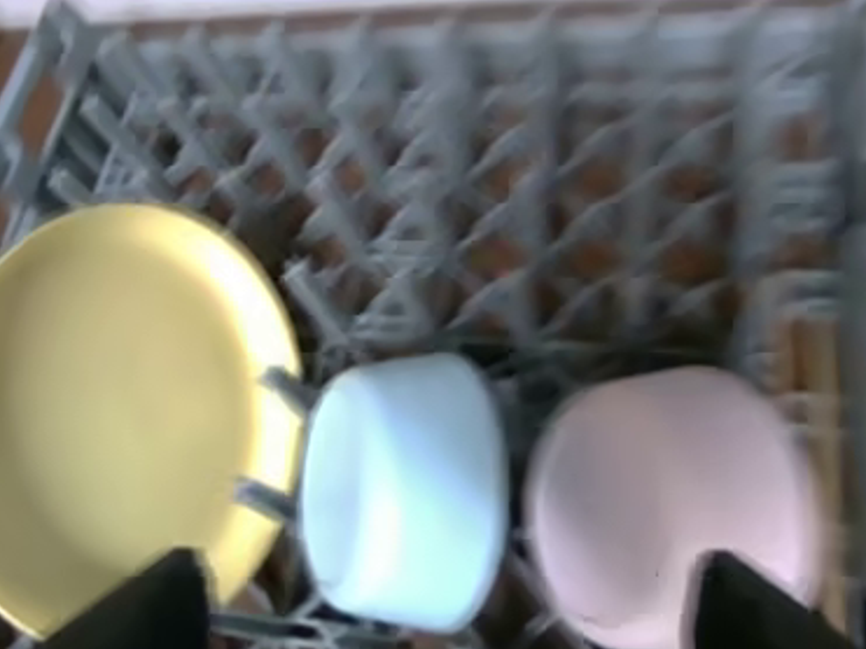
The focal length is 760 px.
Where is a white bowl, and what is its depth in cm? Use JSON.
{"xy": [668, 505], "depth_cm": 25.1}
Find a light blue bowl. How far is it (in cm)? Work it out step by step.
Location: (404, 484)
Edge pixels: (396, 624), (412, 359)
Size in pixels = sqrt((412 - 396)^2 + (624 - 359)^2) = 265 px
Physical size ≈ 10.4 cm
Distance = focal length * physical size / size in pixels = 760 * 10.4 / 265 = 29.8 cm
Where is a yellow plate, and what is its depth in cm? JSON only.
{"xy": [99, 409], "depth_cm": 32.1}
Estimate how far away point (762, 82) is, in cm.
43.1
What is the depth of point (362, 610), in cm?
29.3
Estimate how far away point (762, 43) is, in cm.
44.1
